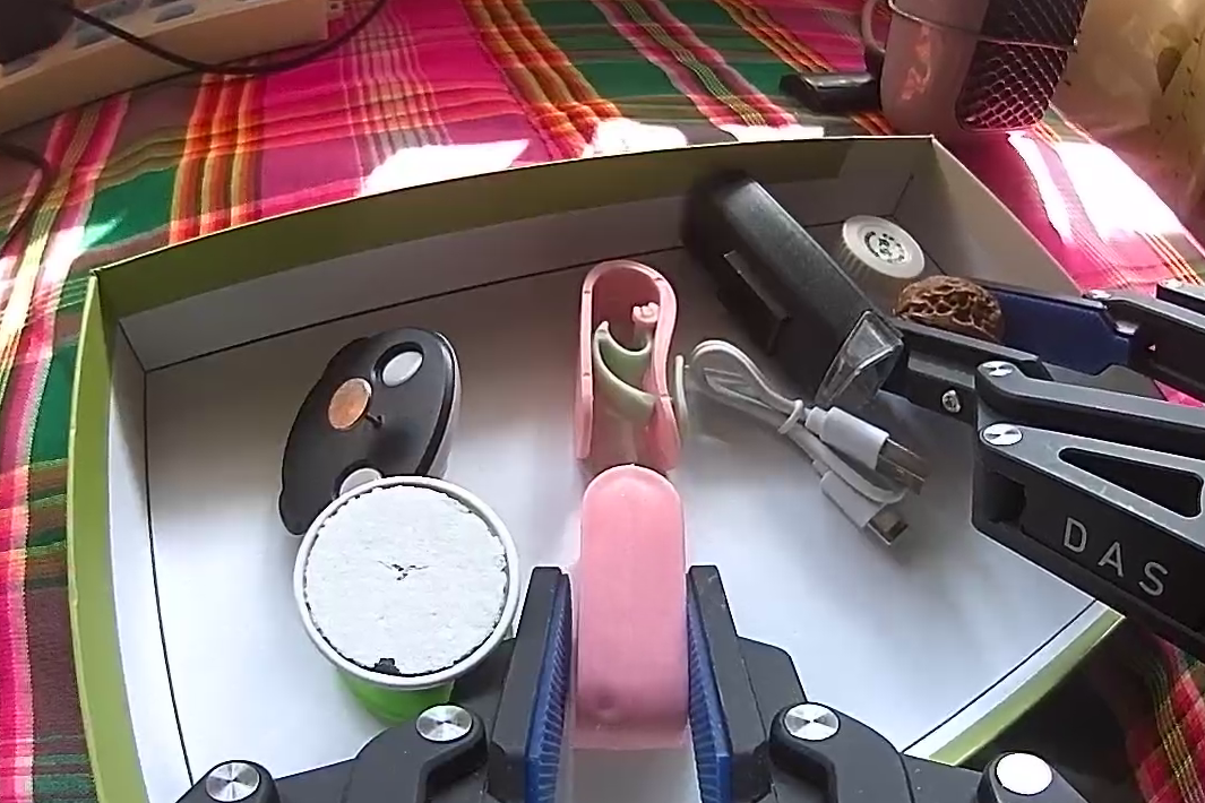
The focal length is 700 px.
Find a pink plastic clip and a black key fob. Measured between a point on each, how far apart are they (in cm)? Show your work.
Pink plastic clip: at (630, 656), depth ≈ 10.3 cm
Black key fob: at (379, 411), depth ≈ 12.5 cm
Gap in the image plane ≈ 6.0 cm
Depth gap = 12.5 − 10.3 = 2.2 cm
Distance = √(gap in the image plane² + depth gap²) = √(6.0² + 2.2²) = 6.4 cm
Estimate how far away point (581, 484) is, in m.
0.146
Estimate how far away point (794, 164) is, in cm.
18.6
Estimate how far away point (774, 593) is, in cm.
13.8
